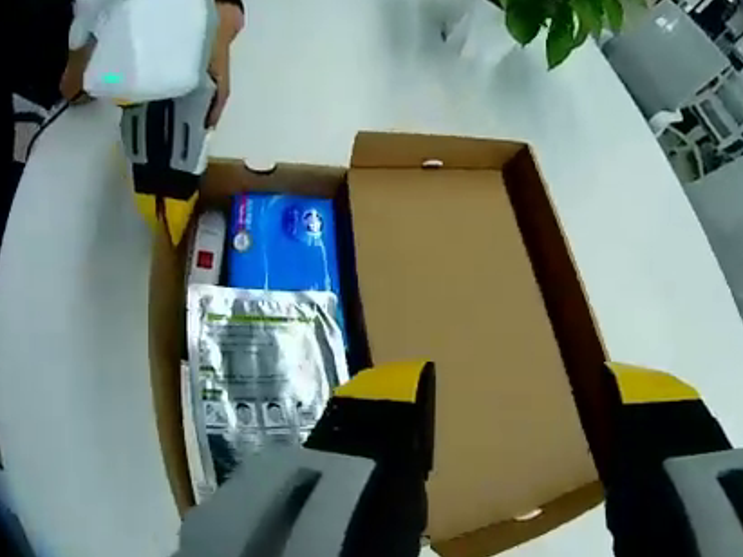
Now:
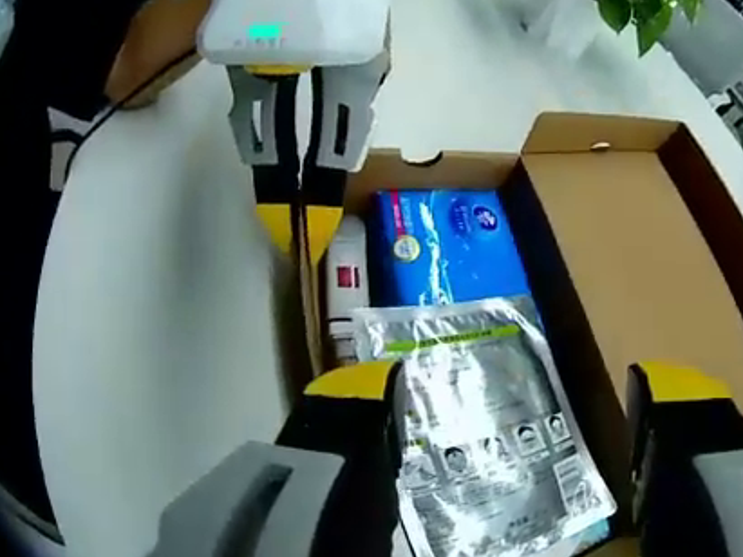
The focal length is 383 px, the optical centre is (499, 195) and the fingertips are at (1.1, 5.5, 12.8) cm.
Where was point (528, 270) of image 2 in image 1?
[340, 272]
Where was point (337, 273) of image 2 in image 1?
[197, 256]
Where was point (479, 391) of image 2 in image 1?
[274, 364]
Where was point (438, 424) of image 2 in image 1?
[236, 382]
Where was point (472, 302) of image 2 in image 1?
[281, 292]
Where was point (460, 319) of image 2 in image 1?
[267, 304]
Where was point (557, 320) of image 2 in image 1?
[353, 318]
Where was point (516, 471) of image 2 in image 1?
[291, 435]
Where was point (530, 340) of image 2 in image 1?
[325, 331]
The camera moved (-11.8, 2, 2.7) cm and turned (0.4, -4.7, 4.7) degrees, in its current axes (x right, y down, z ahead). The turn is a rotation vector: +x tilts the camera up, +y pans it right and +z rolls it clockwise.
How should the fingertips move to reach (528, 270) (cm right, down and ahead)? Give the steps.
In image 1: (340, 272)
Lens distortion: too large to triangulate
Depth by eye ≈ 26.9 cm
Right of the camera = (x - centre x) × depth / focal length = (528 - 499) × 26.9 / 383 = 2.0 cm
Down from the camera = (y - centre y) × depth / focal length = (270 - 195) × 26.9 / 383 = 5.3 cm
Offset = (right, down, depth) - fingertips = (2.0, 5.3, 26.9) - (1.1, 5.5, 12.8) = (0.9, -0.2, 14.1) cm
If I closed now, would that point be between the fingertips? no
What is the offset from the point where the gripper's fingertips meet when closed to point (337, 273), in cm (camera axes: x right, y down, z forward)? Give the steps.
In image 1: (197, 256)
Lens distortion: too large to triangulate
Depth by eye ≈ 23.2 cm
Right of the camera ≈ -10.7 cm
Down from the camera ≈ 5.1 cm
Offset = (right, down, depth) - fingertips = (-10.7, 5.1, 23.2) - (1.1, 5.5, 12.8) = (-11.8, -0.4, 10.4) cm
If I closed now, would that point be between the fingertips? no
